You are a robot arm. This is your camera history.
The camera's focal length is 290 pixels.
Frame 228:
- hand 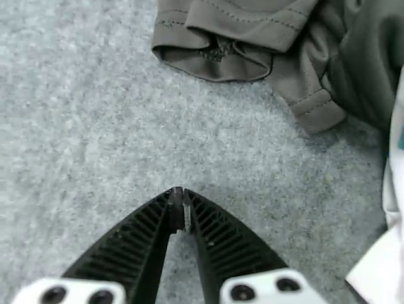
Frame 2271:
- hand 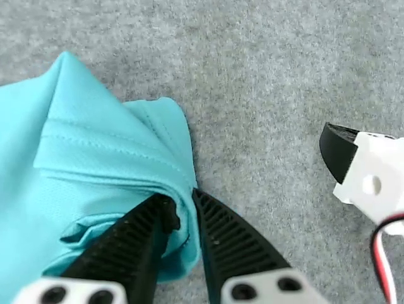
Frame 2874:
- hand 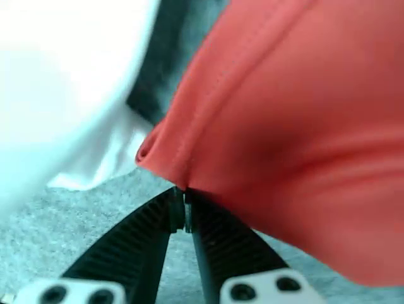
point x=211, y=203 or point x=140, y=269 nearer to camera point x=140, y=269
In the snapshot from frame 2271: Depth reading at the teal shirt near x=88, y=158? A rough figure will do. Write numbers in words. twelve centimetres
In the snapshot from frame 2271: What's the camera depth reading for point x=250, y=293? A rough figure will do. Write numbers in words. seven centimetres
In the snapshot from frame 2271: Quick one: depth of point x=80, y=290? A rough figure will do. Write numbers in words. seven centimetres
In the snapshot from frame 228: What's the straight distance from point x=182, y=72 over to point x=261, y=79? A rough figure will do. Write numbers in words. four centimetres
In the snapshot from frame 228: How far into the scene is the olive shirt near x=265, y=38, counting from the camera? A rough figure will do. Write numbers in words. thirteen centimetres
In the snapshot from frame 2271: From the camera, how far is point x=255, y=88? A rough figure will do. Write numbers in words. twenty-four centimetres
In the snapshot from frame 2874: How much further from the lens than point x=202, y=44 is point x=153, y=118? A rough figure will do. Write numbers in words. two centimetres
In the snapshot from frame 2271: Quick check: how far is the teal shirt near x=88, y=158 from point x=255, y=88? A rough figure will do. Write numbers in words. sixteen centimetres
